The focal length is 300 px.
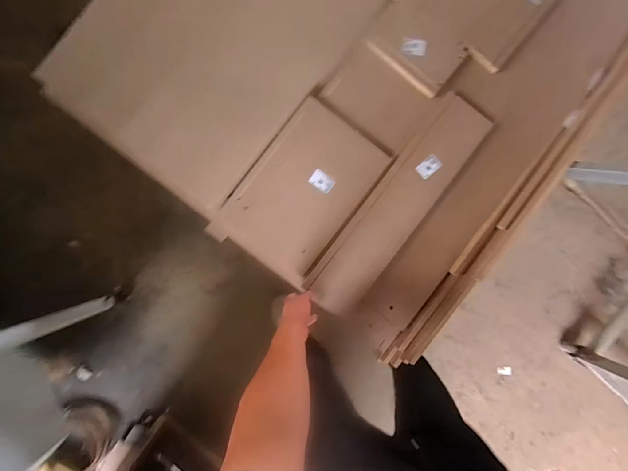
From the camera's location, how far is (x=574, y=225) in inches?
52.55

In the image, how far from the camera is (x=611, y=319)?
4.199ft

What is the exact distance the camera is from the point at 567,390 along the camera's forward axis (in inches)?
52.17

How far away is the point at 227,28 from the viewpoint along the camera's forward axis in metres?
0.863

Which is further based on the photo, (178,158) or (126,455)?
(126,455)

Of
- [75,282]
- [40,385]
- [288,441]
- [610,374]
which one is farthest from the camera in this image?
[75,282]

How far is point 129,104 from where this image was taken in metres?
0.849

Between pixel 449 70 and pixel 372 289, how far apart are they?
628 millimetres

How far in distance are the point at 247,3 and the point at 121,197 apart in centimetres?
119.3

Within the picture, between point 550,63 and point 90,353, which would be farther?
point 90,353

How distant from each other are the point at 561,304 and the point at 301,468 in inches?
58.30

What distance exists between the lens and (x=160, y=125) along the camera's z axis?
0.845m

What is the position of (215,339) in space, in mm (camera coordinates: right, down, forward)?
(-460, 489, 1423)

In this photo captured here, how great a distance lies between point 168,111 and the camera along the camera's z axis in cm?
85.7

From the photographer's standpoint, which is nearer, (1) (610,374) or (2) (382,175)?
(2) (382,175)

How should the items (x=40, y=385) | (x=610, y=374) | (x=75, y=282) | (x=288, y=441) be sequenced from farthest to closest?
1. (x=75, y=282)
2. (x=610, y=374)
3. (x=40, y=385)
4. (x=288, y=441)

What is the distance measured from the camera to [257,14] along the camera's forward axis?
2.815ft

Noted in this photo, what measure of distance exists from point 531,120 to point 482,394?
1.129 meters

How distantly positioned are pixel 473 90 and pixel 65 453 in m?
2.065

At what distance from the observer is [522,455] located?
1307 mm

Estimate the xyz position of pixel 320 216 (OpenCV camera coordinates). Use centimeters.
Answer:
(1.8, -5.2, 84.2)

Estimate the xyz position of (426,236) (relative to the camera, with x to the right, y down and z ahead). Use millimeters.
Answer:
(308, 3, 830)

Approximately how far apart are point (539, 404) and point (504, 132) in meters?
1.194
